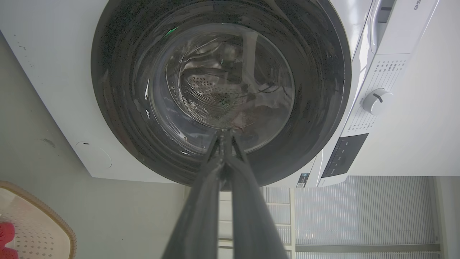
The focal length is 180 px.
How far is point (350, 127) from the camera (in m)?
0.43
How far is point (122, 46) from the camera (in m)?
0.31
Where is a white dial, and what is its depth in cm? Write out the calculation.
Position in the image: (377, 100)
Opposite edges: (367, 111), (386, 91)
Span in pixels = √((386 - 367)² + (111 - 91)²) = 28 px
Real span ≈ 5.6 cm
Distance from the camera = focal length · real span / span in pixels = 180 · 5.6 / 28 = 36.0 cm
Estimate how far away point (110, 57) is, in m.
0.32
